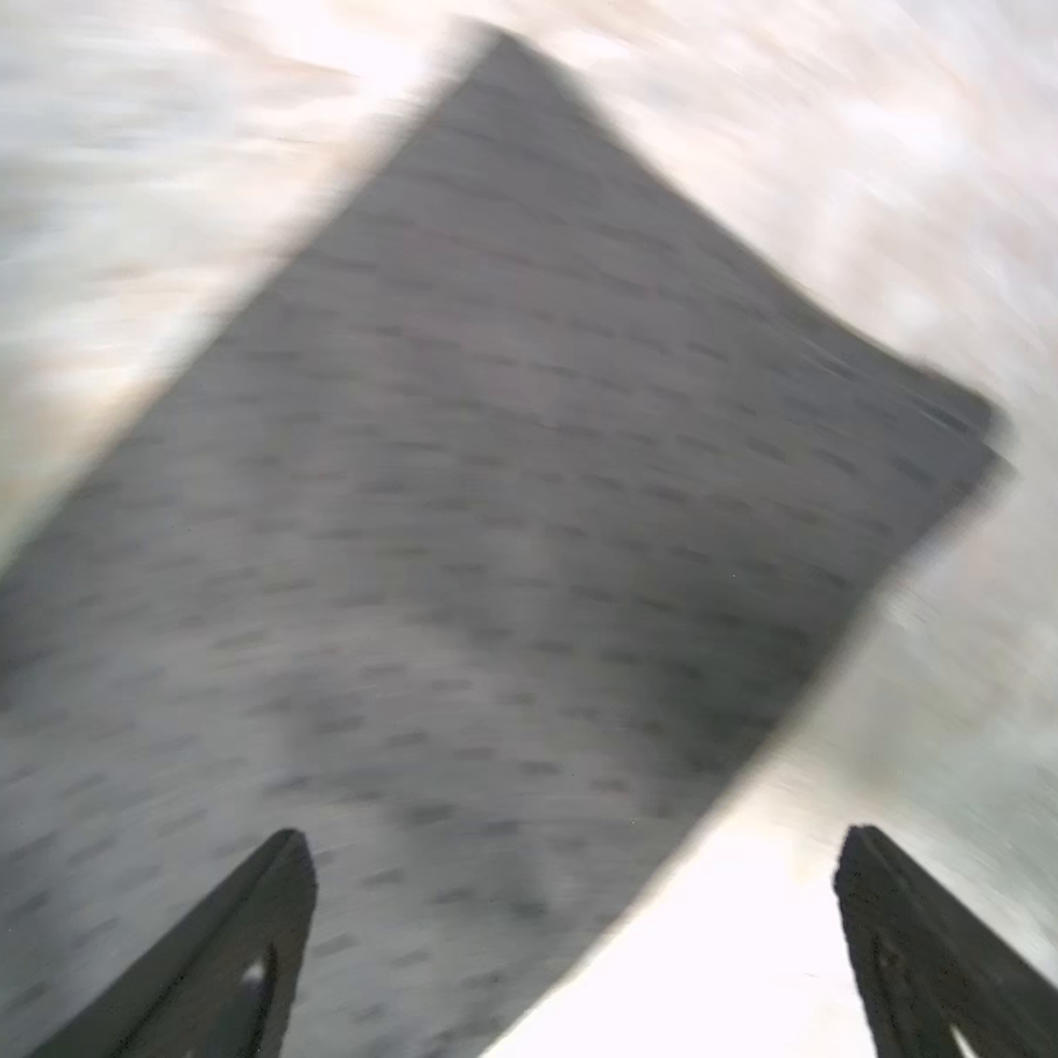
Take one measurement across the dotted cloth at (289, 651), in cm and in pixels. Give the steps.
True size: about 24.2 cm
Edges: (90, 476), (604, 927)
Size in the image = sqrt((604 - 90)^2 + (927 - 476)^2) = 684 px
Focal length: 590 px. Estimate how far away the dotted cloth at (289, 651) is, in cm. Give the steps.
Distance from the camera = focal length * true size / size in the image = 590 * 24.2 / 684 = 20.9 cm
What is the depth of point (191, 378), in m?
0.235
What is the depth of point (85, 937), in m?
0.199
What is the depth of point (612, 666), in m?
0.212
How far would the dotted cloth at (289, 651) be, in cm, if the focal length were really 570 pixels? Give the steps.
Distance from the camera = focal length * true size / size in the image = 570 * 24.2 / 684 = 20.2 cm
